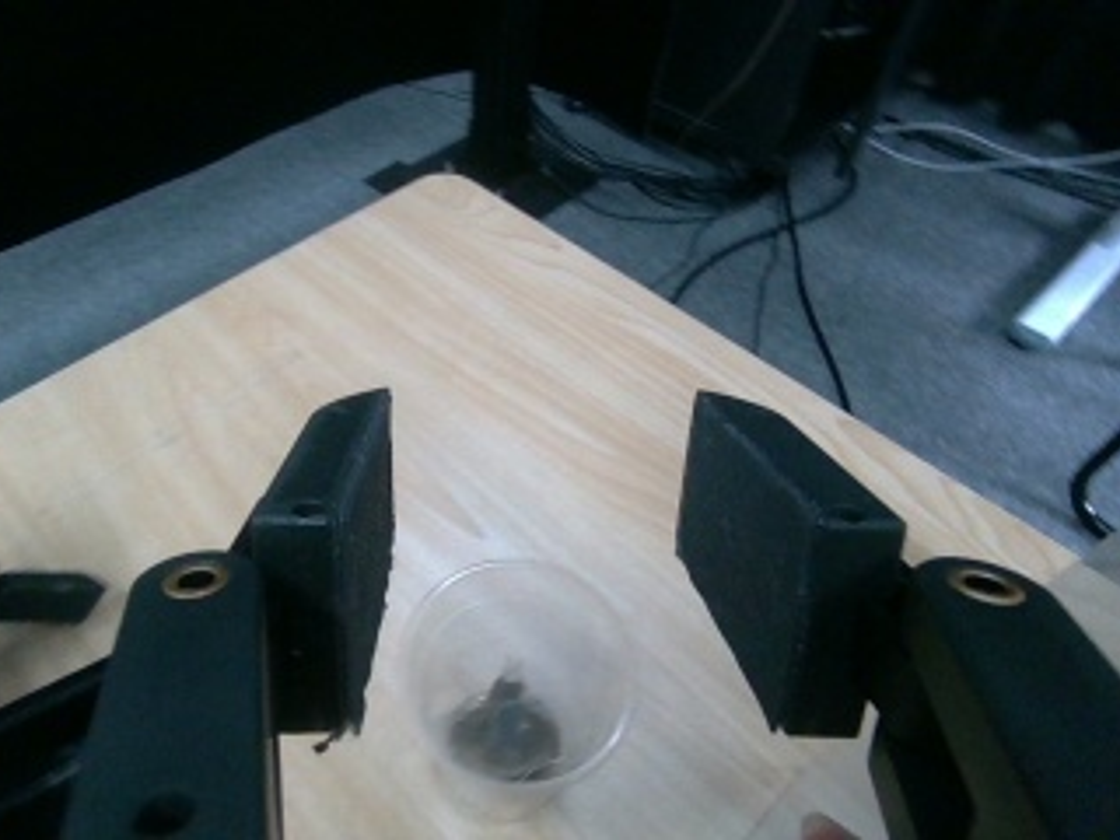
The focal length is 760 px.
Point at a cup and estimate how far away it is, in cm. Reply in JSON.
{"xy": [519, 684], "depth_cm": 24.5}
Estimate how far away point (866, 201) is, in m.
1.57
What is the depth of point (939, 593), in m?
0.07
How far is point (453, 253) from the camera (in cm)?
48.8
